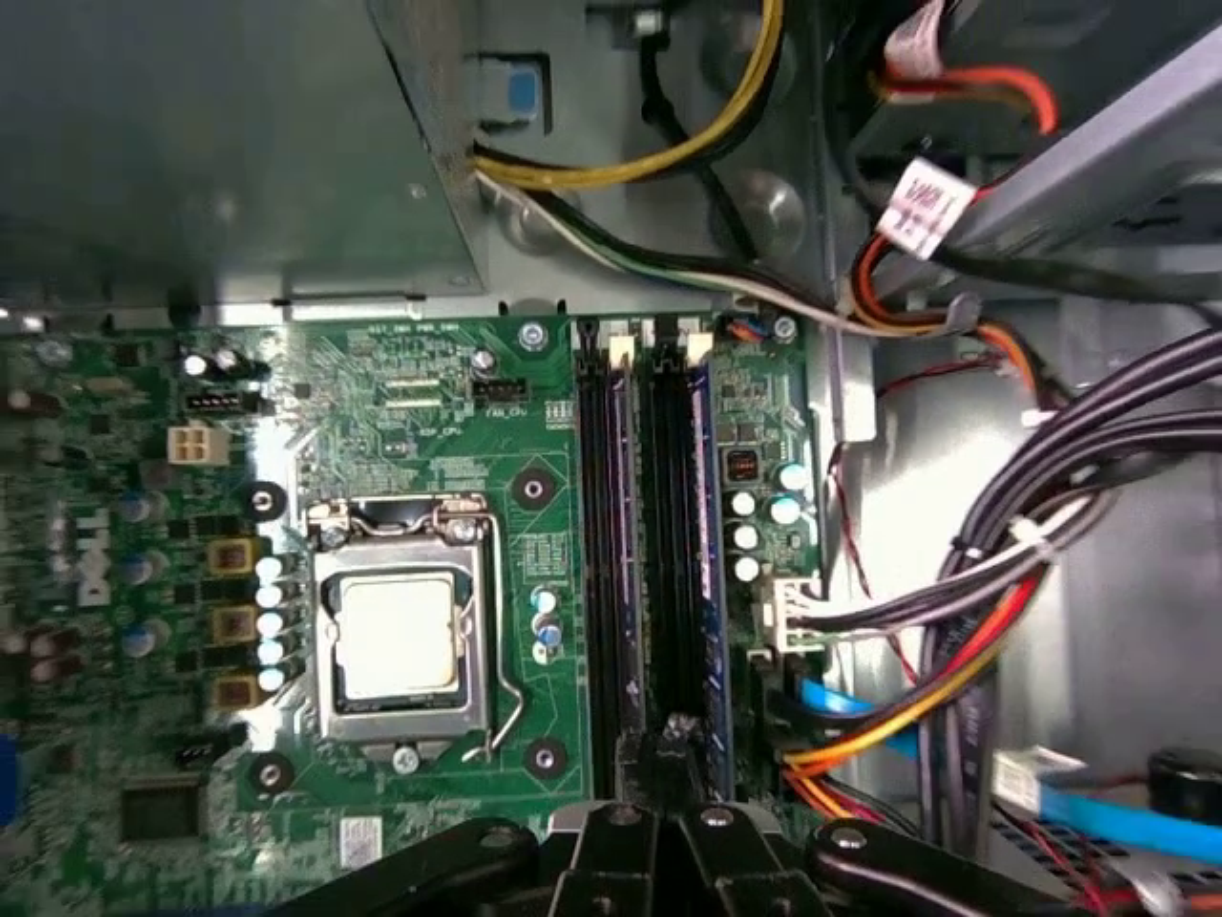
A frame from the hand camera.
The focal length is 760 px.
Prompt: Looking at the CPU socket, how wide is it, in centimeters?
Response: 4.7 centimetres.

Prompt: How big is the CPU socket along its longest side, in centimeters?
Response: 6.6 centimetres.

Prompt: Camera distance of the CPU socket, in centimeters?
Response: 20.6 centimetres.

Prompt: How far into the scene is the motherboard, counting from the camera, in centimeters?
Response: 20.5 centimetres.

